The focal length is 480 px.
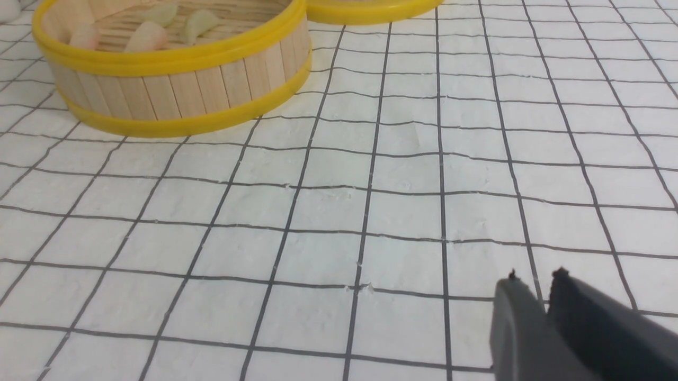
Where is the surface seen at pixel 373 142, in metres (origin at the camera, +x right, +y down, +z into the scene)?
(0.019, -0.044, 0.364)

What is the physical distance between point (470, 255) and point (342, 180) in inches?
4.04

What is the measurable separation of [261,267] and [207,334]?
1.91 inches

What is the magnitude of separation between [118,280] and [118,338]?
39 mm

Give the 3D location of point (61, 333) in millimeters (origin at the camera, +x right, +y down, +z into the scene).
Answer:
(-150, 70, 252)

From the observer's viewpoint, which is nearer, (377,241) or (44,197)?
(377,241)

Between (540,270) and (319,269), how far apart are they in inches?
4.89

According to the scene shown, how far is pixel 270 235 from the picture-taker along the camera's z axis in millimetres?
298

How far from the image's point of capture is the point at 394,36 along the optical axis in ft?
1.596

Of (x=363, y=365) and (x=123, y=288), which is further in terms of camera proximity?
(x=123, y=288)

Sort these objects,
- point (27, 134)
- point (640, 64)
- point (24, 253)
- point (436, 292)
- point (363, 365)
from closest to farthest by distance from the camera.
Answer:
point (363, 365) → point (436, 292) → point (24, 253) → point (27, 134) → point (640, 64)

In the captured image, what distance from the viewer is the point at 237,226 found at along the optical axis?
30.4cm

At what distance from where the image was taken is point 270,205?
317 mm

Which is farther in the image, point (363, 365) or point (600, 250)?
point (600, 250)

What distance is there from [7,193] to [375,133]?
26.4 cm

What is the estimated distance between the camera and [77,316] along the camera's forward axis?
259 mm

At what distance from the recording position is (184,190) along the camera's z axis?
1.085 feet

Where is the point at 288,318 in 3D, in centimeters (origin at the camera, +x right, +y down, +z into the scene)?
(-3.2, 6.3, 25.3)

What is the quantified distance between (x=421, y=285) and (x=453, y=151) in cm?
12.5

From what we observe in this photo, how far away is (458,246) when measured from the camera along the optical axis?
0.935ft

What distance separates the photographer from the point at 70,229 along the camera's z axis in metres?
0.307

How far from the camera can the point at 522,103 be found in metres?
0.394

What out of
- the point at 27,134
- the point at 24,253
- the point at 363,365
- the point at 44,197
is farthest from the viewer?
the point at 27,134
